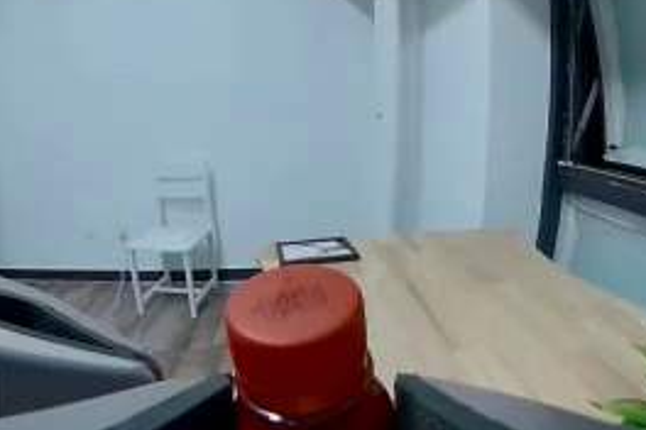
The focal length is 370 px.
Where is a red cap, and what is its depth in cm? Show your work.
Pixel: (294, 323)
Endpoints: (230, 349), (367, 334)
Apparent size = sqrt((367 - 230)^2 + (349 - 334)^2) = 138 px
Real size: about 2.8 cm
Depth = focal length * real size / apparent size = 370 * 2.8 / 138 = 7.5 cm
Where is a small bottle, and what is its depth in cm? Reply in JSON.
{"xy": [311, 416], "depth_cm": 7.3}
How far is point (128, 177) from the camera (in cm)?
228.1
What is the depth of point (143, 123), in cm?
220.8
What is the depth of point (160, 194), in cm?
231.5
